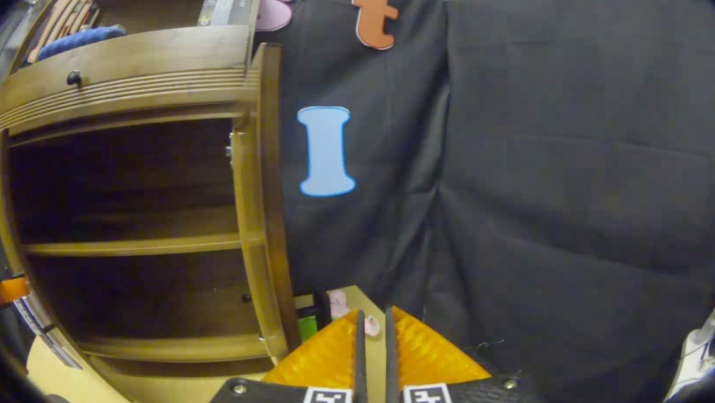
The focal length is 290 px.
<question>Camera-to-point (363, 198) range (inches)?</question>
<answer>38.5</answer>
<question>I want to know how far point (192, 351) is from the camera. Report lengths in inches.</question>
<answer>15.8</answer>
<question>Could you check which is nearer to the camera, point (429, 125) or point (172, 356)?</question>
<answer>point (172, 356)</answer>
<question>From the camera, how far is point (391, 222) (inches)?</question>
<answer>41.8</answer>
